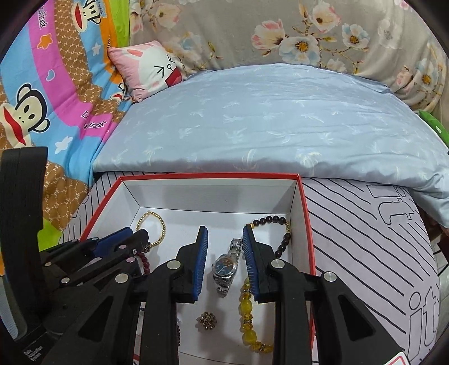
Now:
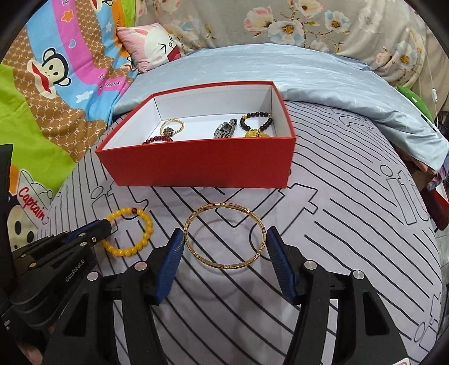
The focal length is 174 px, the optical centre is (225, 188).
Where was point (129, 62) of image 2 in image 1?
[120, 91]
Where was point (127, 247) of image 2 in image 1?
out of view
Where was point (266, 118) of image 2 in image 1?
[281, 228]
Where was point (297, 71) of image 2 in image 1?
[321, 112]
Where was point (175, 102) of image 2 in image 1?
[151, 191]
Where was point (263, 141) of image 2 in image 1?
out of view
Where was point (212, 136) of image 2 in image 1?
hidden
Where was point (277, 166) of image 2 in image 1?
out of view
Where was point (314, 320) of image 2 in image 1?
on the gripper
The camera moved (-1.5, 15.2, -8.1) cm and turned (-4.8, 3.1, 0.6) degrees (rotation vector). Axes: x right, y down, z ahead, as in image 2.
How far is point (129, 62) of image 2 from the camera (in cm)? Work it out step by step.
In image 1: (120, 91)
Lens distortion: too large to triangulate
Depth by eye ≈ 56.2 cm
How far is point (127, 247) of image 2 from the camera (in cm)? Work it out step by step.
In image 1: out of view, so can't triangulate
Depth by eye ≈ 15.9 cm
